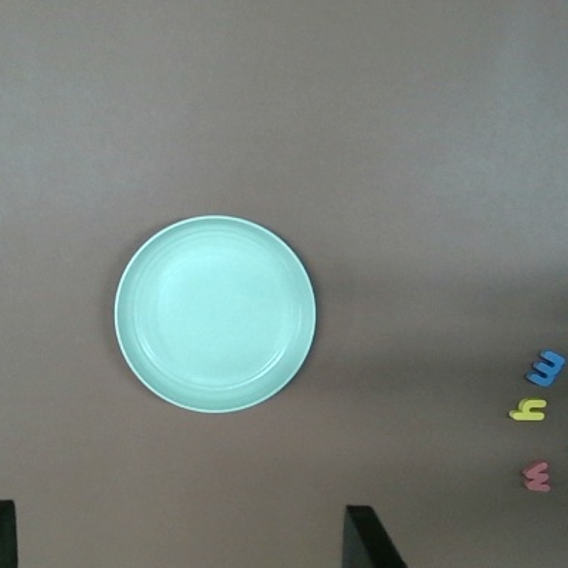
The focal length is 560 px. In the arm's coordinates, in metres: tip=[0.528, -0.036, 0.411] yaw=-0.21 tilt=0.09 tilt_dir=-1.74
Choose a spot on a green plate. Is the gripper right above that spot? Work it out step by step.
Green plate: at (214, 311)
Spot straight below the gripper: (205, 313)
Gap right in the picture ≈ 0.010 m
Gap up in the picture ≈ 0.001 m
Picture right, in the arm's axes = (cos(yaw), sin(yaw)) = (cos(-0.21), sin(-0.21)) = (0.978, -0.208)
Picture up, in the arm's axes = (-sin(yaw), cos(yaw)) = (0.208, 0.978)
Move = gap right * picture right + gap up * picture up = 0.010 * (0.978, -0.208) + 0.001 * (0.208, 0.978) = (0.010, -0.001) m
Goal = tip + move = (0.528, -0.036) + (0.010, -0.001) = (0.538, -0.037) m
Length of the move = sqrt(0.010^2 + (-0.001)^2) = 0.010 m
Lined up (within 0.02 m)? 0.010 < 0.02, so yes
